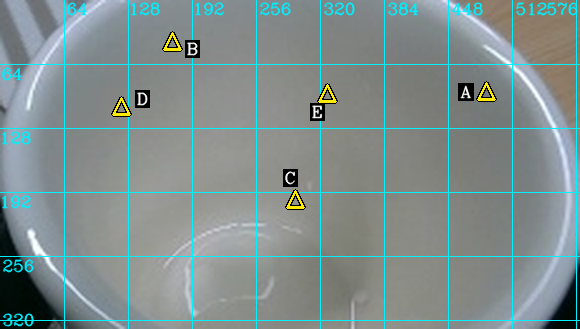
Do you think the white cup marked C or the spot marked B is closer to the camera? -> the spot marked B
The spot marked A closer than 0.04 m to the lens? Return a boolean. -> false
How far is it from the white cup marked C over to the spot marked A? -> approx. 0.054 m
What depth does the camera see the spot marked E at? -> approx. 0.112 m
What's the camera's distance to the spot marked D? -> approx. 0.097 m
